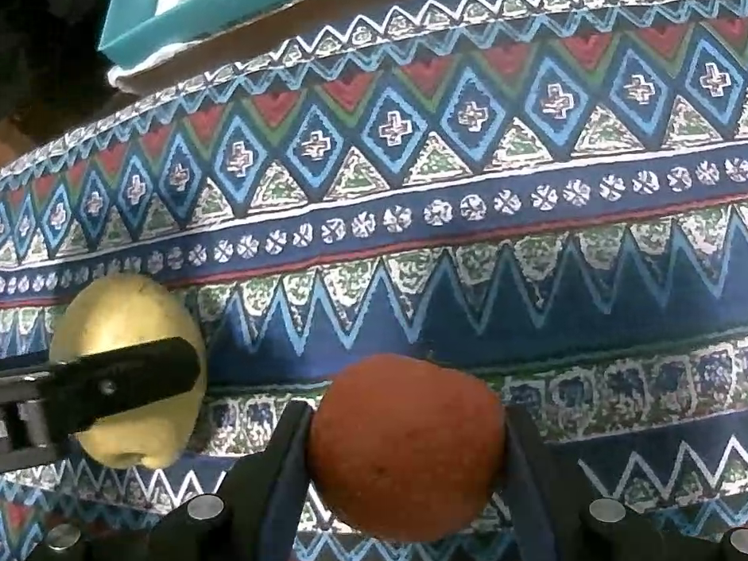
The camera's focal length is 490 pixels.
Prompt: Which is safer from a crop that removes the bottom part of the photo, the yellow fruit @ (117, 312) or the red-orange fruit @ (405, 452)?
Response: the yellow fruit

Prompt: To crop away whatever lies beyond the red-orange fruit @ (405, 452), on the side opposite the yellow fruit @ (117, 312), which edge of the image would you trim, right or left?
Response: right

Prompt: If a second camera were placed far out along the first camera's view direction, facing back at it, which object would it see as more distant, the yellow fruit @ (117, 312) or the red-orange fruit @ (405, 452)?
Response: the red-orange fruit

Prompt: When shrinking the frame from the left edge only, which survives the crop longest, the yellow fruit @ (117, 312) or the red-orange fruit @ (405, 452)?
Response: the red-orange fruit

Prompt: A rangefinder aimed at the yellow fruit @ (117, 312) accidentally measured the red-orange fruit @ (405, 452) instead. Is the resulting reading for the yellow fruit @ (117, 312) too low or too high?
Response: too low

